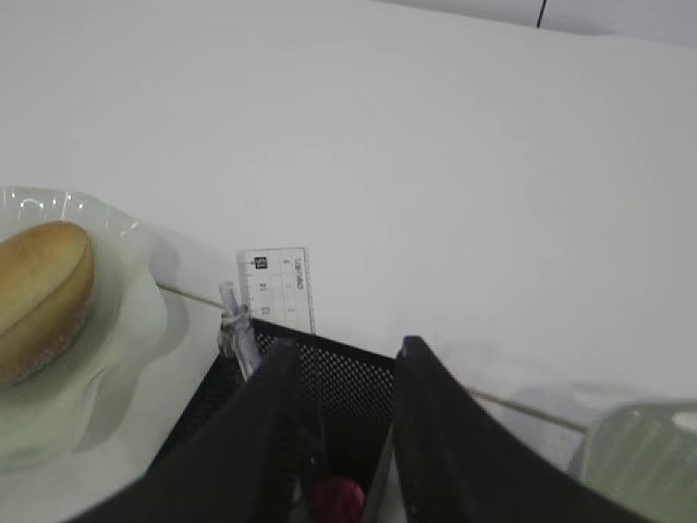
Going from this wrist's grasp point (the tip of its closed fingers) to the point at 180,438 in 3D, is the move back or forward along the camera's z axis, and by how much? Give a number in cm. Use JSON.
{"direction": "forward", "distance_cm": 6.4}

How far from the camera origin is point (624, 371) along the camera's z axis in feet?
1.085

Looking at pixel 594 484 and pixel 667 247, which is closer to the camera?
pixel 594 484

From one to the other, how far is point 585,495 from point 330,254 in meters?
0.338

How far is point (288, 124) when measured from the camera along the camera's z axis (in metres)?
0.527

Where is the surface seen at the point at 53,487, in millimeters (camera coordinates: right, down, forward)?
(-151, 126, 274)

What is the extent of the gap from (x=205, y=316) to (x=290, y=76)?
0.339 m

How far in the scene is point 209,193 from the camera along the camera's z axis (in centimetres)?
44.8

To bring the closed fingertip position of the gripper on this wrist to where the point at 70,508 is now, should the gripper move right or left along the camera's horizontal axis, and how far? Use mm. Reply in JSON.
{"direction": "left", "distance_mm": 138}

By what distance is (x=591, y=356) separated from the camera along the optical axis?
1.108 ft

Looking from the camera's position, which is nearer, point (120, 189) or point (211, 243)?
point (211, 243)

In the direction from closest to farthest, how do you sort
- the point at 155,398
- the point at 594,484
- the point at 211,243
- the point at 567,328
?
the point at 594,484 < the point at 155,398 < the point at 567,328 < the point at 211,243

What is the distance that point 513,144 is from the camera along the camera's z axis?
19.97 inches

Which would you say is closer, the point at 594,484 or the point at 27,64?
the point at 594,484

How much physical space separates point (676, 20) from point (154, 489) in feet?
2.576

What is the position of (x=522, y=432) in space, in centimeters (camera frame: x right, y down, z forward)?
(9.6, 10.7, 30.1)

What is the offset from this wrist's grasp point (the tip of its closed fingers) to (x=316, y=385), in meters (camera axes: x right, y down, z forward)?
(-0.013, 0.035, 0.103)

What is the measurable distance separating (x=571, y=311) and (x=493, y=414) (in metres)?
0.102

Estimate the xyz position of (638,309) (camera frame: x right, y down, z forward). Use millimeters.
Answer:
(195, 47, 365)

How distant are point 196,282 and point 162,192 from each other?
0.111 m

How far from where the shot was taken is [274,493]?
0.085 meters

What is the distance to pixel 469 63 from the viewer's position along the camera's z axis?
62.7cm

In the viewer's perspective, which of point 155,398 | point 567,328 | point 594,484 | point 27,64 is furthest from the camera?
point 27,64

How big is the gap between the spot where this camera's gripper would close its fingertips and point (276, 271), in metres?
0.094

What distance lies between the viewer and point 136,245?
0.335 meters

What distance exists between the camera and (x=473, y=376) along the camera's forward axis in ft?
1.070

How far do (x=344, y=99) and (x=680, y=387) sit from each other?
1.296 ft
